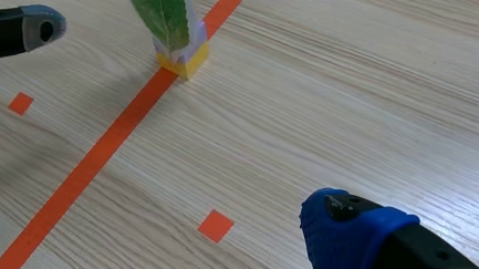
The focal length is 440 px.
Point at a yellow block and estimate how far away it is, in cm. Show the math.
Location: (185, 70)
Opposite edges: (164, 68), (206, 58)
Apparent span = √((206 - 164)² + (68 - 58)²) = 43 px
True span ≈ 3.8 cm
Distance = focal length × true span / apparent span = 440 × 3.8 / 43 = 38.9 cm
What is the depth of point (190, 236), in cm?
31.8
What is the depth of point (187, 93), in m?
0.371
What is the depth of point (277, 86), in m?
0.358
